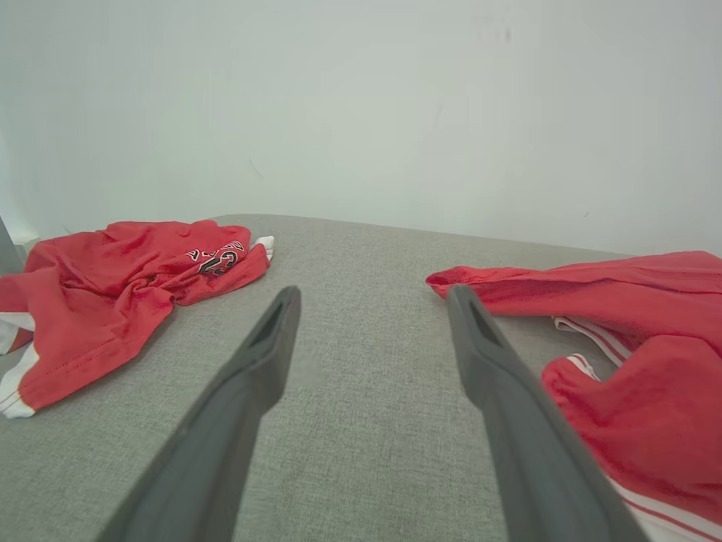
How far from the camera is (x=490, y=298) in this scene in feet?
0.959

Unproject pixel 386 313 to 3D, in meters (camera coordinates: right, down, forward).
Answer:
(0.022, 0.036, 0.304)

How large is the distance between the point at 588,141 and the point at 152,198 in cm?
79.3

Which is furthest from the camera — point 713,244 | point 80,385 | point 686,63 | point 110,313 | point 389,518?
point 713,244

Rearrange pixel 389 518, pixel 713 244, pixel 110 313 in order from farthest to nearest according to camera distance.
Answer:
pixel 713 244, pixel 110 313, pixel 389 518

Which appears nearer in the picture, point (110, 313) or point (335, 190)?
point (110, 313)

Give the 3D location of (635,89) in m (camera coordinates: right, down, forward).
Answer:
(0.399, -0.265, 0.511)

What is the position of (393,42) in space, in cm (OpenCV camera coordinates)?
(4.9, -34.0, 54.4)

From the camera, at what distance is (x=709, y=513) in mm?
163

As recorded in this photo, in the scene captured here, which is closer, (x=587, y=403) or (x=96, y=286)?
(x=587, y=403)

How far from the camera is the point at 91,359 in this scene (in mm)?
238

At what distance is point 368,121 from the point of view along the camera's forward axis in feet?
1.963

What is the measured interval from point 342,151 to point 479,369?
0.596 metres

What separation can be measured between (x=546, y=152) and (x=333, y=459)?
566 millimetres

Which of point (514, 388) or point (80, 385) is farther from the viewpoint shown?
point (80, 385)

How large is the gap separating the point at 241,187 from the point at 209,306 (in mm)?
429

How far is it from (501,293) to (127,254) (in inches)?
14.53

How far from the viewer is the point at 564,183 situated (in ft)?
1.919

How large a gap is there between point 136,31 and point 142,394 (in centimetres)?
63.9

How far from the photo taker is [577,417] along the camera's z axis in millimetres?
196

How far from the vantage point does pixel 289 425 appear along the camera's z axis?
0.709 feet

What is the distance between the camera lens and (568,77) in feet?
1.711

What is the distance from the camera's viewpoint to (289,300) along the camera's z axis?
0.100 m
